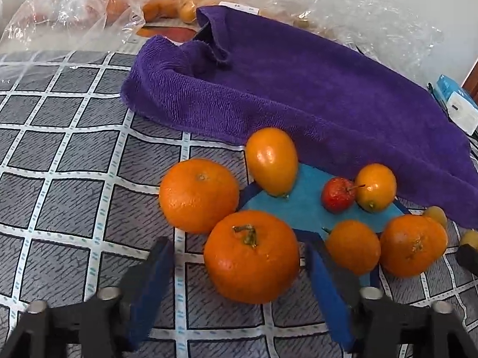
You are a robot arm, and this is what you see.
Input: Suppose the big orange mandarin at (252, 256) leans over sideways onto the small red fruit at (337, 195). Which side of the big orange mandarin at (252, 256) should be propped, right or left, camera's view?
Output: right
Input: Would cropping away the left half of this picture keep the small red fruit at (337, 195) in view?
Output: yes
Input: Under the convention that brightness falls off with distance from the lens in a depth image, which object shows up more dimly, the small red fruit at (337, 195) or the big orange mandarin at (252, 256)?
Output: the small red fruit
